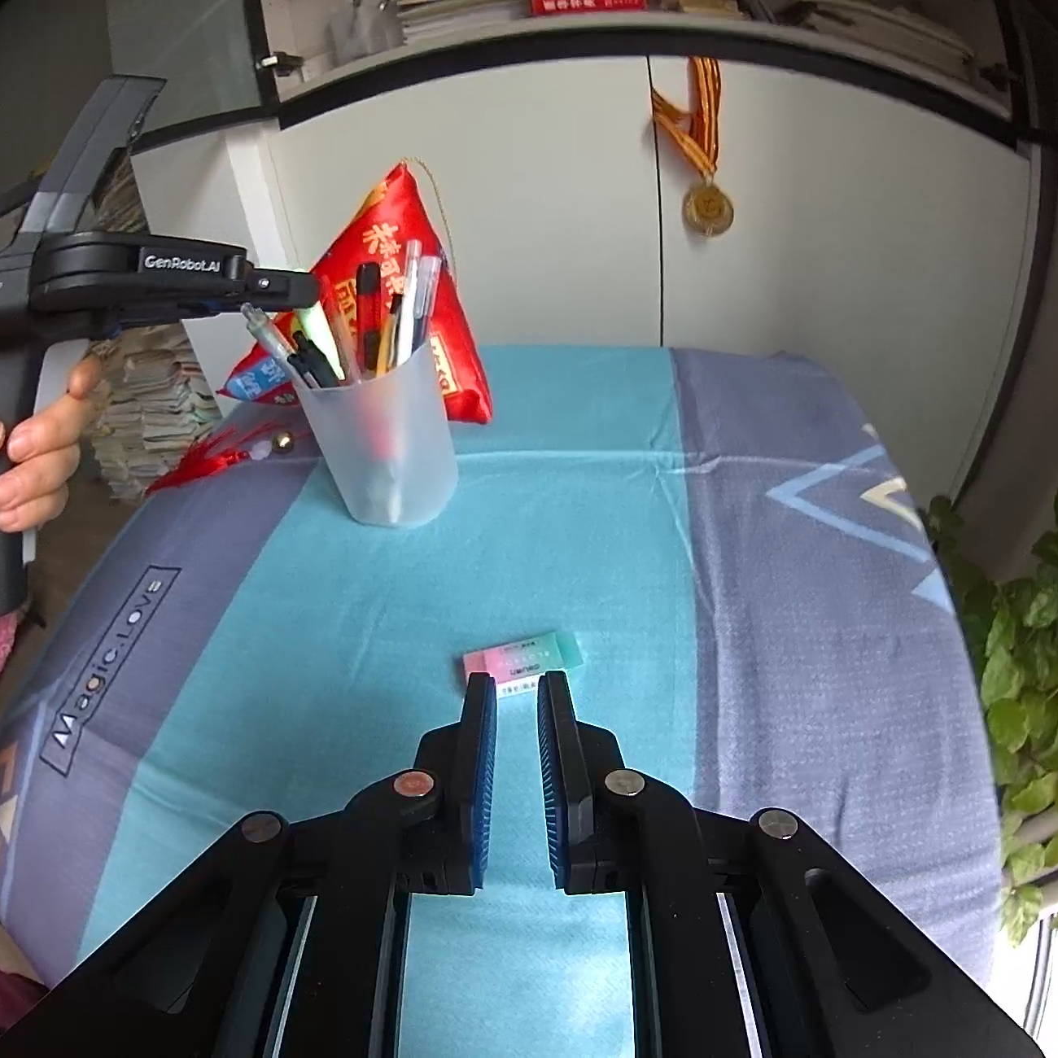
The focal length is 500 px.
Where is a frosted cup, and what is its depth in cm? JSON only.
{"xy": [381, 431], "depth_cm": 23.7}
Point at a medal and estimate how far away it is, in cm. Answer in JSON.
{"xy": [706, 211], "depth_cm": 44.0}
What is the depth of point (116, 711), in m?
0.208
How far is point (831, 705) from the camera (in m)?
0.174
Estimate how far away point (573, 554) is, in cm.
25.2
